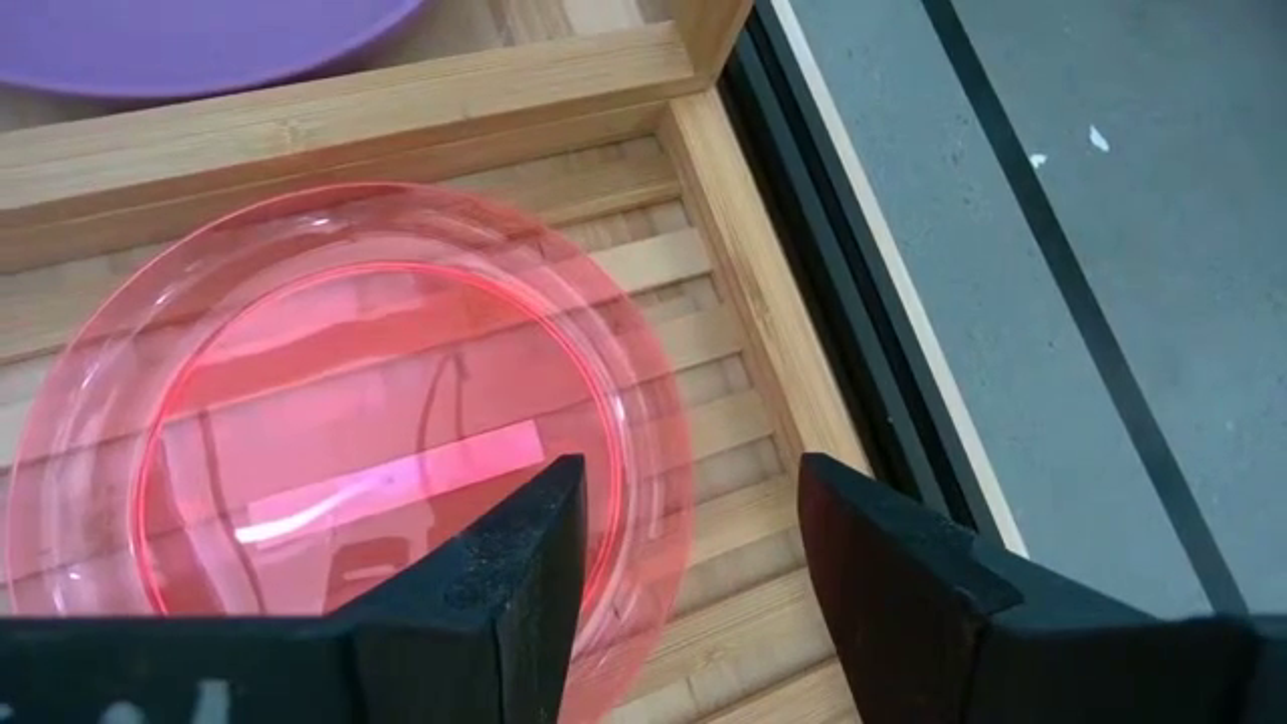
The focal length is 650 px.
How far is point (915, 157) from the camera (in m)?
1.263
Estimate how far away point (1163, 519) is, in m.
1.196
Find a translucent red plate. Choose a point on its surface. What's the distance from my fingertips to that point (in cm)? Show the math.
Where the fingertips would meet: pixel (705, 477), depth ≈ 10.9 cm
Translucent red plate: pixel (373, 344), depth ≈ 17.8 cm
Ahead = object depth − fingertip depth = 17.8 − 10.9 = 6.9 cm
Right of the fingertips ≈ -8.4 cm
Down from the fingertips ≈ -2.4 cm
Straight-line distance = √(ahead² + right² + down²) = √(6.9² + (-8.4)² + (-2.4)²) = 11.1 cm
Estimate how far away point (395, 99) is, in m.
0.170
